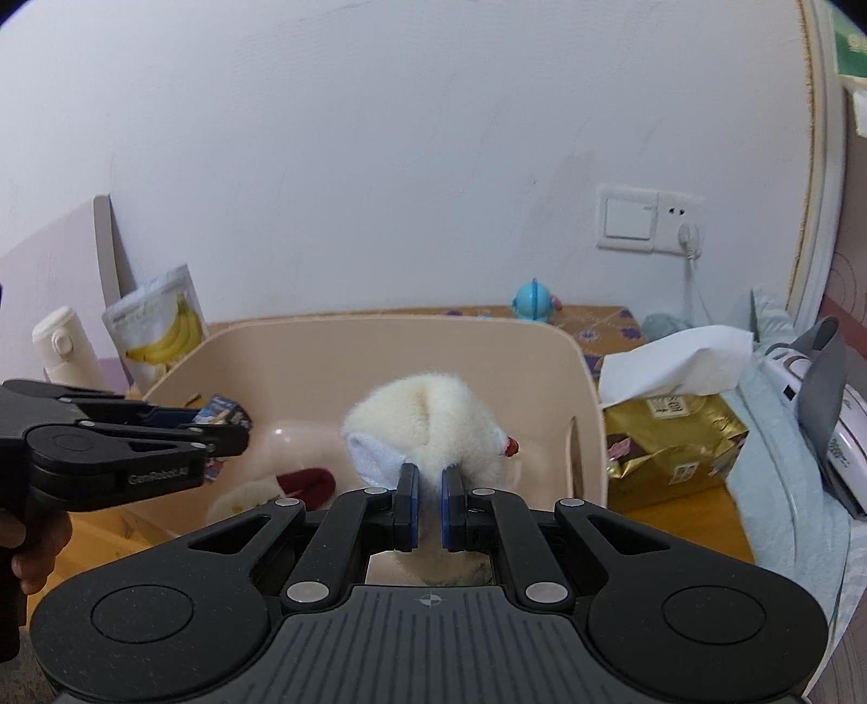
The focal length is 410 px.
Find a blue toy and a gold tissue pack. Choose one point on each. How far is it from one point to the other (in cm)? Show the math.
Blue toy: pixel (534, 300), depth: about 46.0 cm
Gold tissue pack: pixel (672, 439), depth: about 24.3 cm
Offset across the image: about 14.3 cm
Depth offset = 46.0 - 24.3 = 21.7 cm
Distance = sqrt(offset across the image^2 + depth offset^2) = sqrt(14.3^2 + 21.7^2) = 26.0 cm
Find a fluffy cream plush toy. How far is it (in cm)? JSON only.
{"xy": [427, 420], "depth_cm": 14.9}
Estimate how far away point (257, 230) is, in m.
0.54
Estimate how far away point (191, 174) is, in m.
0.48
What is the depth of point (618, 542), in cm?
7.6
